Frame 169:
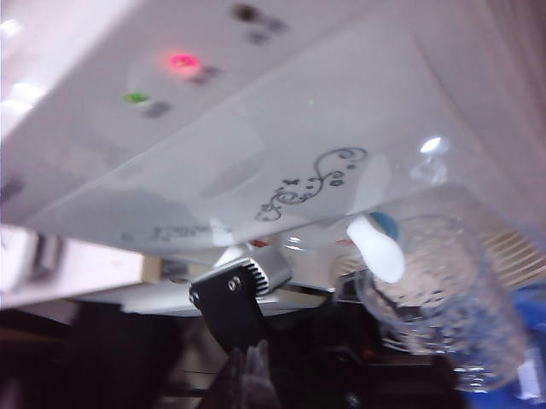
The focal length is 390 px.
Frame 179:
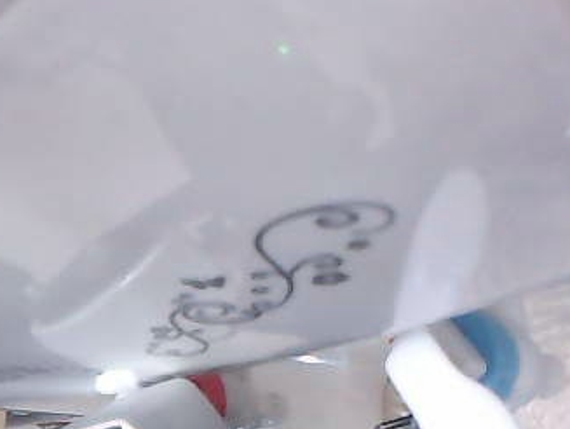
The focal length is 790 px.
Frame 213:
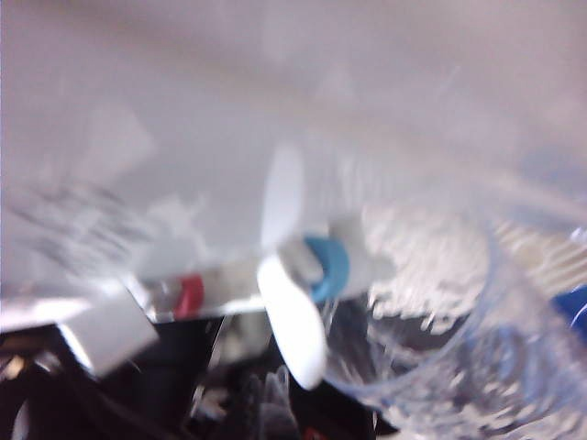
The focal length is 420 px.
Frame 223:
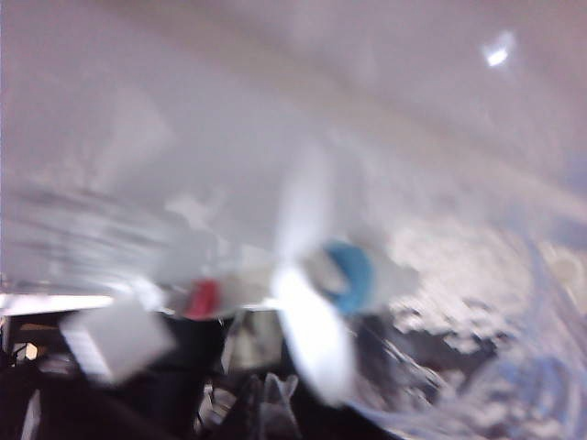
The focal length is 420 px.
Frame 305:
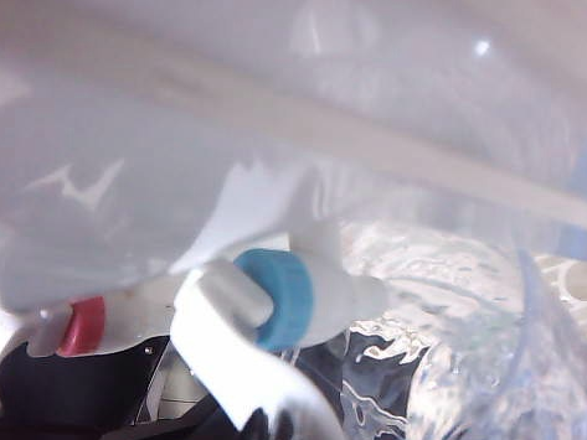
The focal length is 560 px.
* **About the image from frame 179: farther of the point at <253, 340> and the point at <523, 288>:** The point at <253, 340>.
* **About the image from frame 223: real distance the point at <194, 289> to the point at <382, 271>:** 108 mm.
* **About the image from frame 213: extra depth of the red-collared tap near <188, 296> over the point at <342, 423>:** 60 mm.
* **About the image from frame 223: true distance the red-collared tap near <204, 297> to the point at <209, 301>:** 3 mm.
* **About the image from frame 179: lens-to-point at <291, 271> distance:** 125 mm.
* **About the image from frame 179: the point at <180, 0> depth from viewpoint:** 63 mm.
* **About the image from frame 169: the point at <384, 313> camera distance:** 239 mm.
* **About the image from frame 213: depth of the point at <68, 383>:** 130 mm.
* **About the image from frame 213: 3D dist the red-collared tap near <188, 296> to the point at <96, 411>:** 87 mm.
